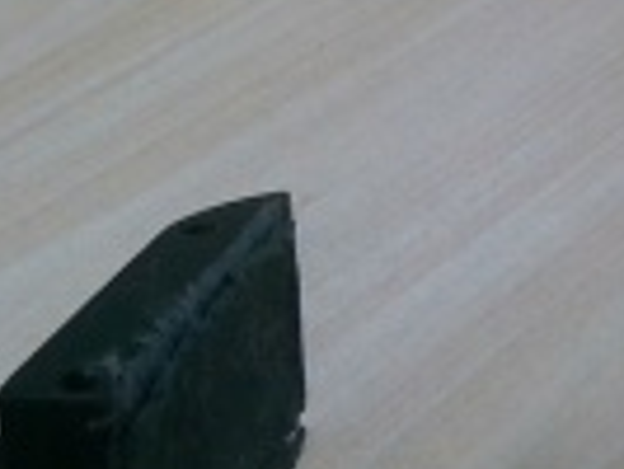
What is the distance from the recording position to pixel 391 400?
0.501ft

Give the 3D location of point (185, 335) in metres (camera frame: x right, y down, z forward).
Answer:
(-0.008, 0.007, 0.077)

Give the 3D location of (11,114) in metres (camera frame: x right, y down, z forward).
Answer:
(-0.046, -0.019, 0.180)

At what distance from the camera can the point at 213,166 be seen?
17.5cm

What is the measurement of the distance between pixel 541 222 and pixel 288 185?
42 millimetres

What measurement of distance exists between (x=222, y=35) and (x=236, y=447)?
117mm

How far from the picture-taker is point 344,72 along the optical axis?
0.186 meters

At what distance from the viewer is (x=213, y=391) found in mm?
81

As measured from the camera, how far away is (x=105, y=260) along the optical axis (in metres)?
0.165

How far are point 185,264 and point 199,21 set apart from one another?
116 millimetres

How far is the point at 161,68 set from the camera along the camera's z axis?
0.186m

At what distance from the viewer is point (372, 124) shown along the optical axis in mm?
181

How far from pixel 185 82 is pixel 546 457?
0.290 feet

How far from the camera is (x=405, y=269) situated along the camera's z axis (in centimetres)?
16.5

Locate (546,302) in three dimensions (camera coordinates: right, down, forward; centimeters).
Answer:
(3.8, 1.1, 16.2)

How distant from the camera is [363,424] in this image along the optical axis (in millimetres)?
151

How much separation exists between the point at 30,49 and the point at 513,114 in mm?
83

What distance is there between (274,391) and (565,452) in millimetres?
70
